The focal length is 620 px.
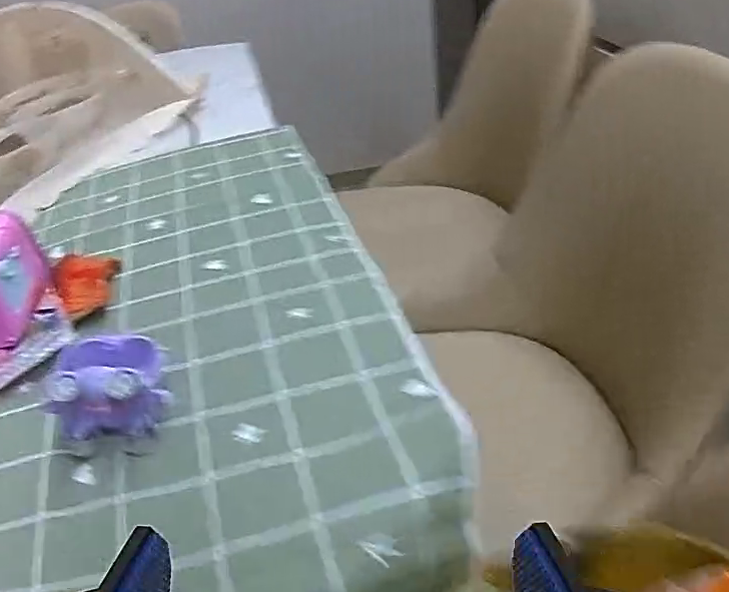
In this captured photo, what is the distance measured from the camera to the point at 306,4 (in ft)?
6.427

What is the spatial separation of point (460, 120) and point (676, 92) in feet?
2.128

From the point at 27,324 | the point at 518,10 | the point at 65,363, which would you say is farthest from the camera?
the point at 518,10

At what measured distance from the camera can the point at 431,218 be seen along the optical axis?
3.800 feet

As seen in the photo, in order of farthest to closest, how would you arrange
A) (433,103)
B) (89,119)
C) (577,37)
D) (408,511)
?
(433,103) > (577,37) > (89,119) > (408,511)

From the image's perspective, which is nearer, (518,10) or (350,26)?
(518,10)

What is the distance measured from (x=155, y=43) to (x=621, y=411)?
4.438ft

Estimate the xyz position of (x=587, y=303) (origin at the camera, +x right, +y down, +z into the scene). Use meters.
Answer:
(0.289, 0.004, 0.765)

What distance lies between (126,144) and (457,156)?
0.712 m

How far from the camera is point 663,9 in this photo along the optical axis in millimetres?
874

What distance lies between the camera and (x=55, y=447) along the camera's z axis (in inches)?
13.05

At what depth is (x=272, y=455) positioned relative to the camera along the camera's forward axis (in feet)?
1.040

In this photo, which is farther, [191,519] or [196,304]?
[196,304]

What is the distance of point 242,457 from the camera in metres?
0.317

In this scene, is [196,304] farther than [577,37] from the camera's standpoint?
No

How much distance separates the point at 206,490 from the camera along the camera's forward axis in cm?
30.1

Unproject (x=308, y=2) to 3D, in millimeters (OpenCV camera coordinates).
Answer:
(-180, -1020, 1957)

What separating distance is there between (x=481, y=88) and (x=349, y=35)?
109.3 cm

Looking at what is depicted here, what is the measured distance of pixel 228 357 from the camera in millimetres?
386

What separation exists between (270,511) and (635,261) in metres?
0.538

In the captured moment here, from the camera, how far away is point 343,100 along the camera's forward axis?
219.0 centimetres

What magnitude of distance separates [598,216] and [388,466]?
20.92 inches

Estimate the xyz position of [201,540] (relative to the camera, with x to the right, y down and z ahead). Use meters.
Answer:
(-0.079, 0.117, 0.275)
